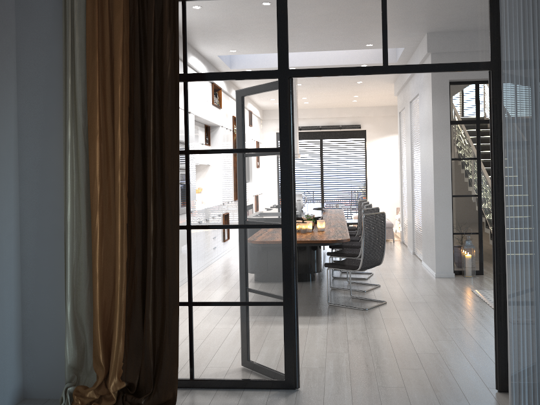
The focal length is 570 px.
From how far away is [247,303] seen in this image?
3.92m

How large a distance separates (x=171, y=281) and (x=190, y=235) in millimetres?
483

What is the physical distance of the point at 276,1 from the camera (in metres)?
3.80

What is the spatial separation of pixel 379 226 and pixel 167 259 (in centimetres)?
330

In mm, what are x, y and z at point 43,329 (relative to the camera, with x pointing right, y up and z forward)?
(-1499, -837, 3866)

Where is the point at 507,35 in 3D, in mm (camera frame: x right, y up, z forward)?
(1441, 1011, 3397)

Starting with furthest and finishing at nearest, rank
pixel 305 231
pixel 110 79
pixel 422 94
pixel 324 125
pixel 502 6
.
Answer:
pixel 324 125 → pixel 422 94 → pixel 305 231 → pixel 110 79 → pixel 502 6

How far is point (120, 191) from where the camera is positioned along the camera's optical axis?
3632 mm

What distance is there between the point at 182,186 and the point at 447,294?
408cm

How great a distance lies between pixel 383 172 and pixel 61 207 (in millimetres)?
13156

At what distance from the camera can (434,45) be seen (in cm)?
370

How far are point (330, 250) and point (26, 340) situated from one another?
7.58m

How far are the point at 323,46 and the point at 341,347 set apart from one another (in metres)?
2.49

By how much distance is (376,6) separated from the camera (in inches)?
147

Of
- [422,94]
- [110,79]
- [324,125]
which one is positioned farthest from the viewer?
[324,125]

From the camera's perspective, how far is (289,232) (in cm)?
386

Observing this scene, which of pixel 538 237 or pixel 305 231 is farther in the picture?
pixel 305 231

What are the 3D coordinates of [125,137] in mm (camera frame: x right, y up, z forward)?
(-923, 417, 3677)

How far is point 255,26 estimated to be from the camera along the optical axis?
12.6 feet

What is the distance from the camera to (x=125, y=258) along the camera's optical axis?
3688mm

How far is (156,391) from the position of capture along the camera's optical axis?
11.7 feet

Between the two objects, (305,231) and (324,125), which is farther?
(324,125)
